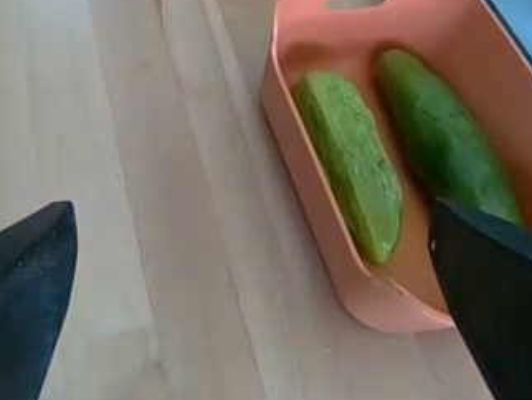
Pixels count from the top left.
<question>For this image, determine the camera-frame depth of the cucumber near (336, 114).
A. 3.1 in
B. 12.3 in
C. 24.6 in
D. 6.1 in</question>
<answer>B. 12.3 in</answer>
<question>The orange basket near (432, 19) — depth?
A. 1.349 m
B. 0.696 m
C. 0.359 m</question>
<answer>C. 0.359 m</answer>
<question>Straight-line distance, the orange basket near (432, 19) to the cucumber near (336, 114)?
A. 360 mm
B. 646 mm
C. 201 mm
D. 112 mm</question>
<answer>D. 112 mm</answer>
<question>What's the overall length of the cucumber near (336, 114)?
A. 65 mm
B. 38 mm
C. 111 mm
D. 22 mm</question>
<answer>C. 111 mm</answer>
